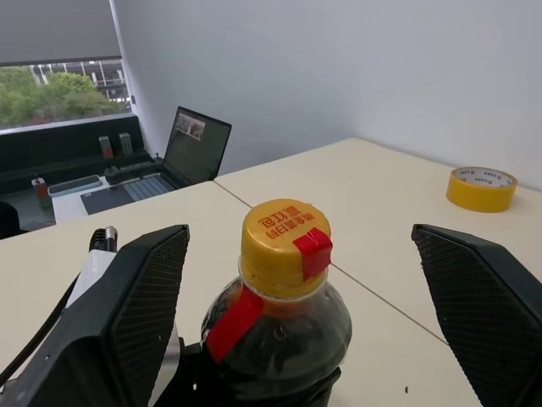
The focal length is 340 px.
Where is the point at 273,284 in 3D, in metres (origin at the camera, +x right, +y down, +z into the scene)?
(0.002, 0.023, 0.094)

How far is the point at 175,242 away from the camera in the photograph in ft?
0.300

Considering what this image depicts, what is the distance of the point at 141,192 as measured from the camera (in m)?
0.854

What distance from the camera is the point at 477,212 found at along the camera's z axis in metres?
0.454

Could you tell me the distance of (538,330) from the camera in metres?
0.058

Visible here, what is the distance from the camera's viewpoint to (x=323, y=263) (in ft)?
0.313

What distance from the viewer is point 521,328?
0.061 meters

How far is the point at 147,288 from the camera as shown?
72 mm

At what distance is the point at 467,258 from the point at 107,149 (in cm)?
153.7

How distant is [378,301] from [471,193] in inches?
9.72

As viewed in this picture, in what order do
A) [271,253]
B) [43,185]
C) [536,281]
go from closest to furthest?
1. [536,281]
2. [271,253]
3. [43,185]

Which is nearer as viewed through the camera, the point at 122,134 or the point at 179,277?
the point at 179,277

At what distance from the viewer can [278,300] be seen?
0.103m

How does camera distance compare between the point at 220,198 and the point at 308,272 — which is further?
the point at 220,198

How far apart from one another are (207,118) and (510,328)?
0.809m

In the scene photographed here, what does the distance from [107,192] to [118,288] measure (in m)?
0.882

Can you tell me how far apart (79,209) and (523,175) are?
0.901m

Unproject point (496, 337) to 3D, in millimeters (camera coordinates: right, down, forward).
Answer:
(47, 27, 67)

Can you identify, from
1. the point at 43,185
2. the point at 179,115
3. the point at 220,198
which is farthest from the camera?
the point at 43,185

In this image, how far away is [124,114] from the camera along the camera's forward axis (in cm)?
143.4

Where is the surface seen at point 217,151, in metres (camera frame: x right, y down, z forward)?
(-0.116, -0.125, 0.789)

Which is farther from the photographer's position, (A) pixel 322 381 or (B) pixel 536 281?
(A) pixel 322 381

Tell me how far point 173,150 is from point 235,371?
0.843 m
